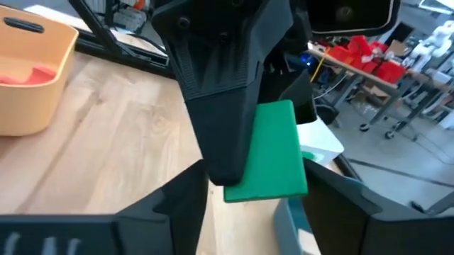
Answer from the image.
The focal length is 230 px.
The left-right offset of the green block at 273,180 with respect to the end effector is 0.6 centimeters right.
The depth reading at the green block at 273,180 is 8.3 centimeters.
